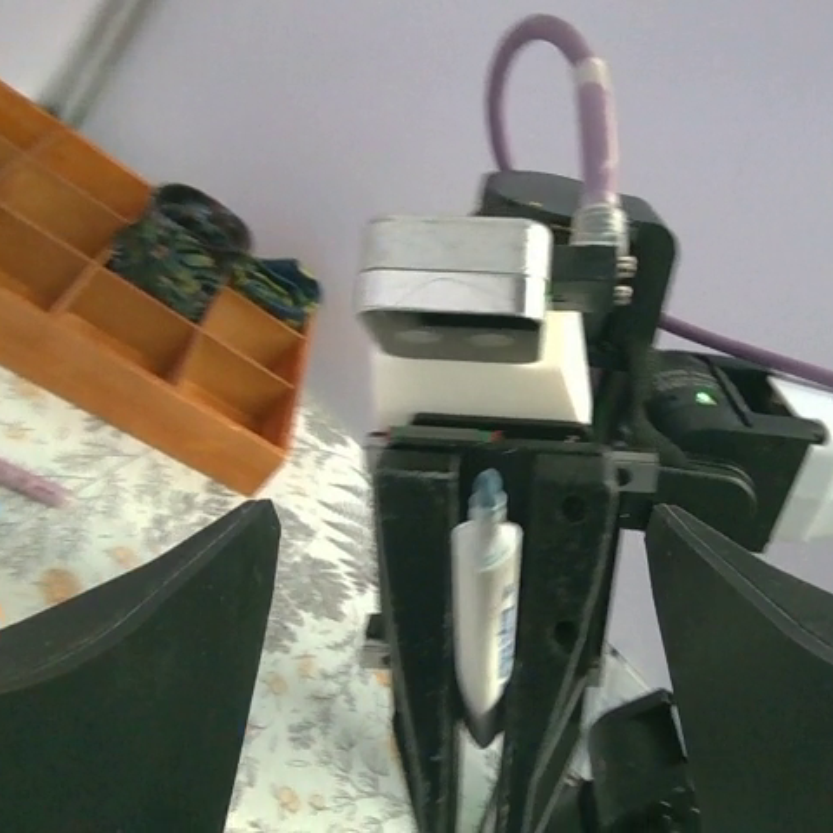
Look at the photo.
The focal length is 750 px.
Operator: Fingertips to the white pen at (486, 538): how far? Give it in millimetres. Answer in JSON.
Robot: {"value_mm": 35}
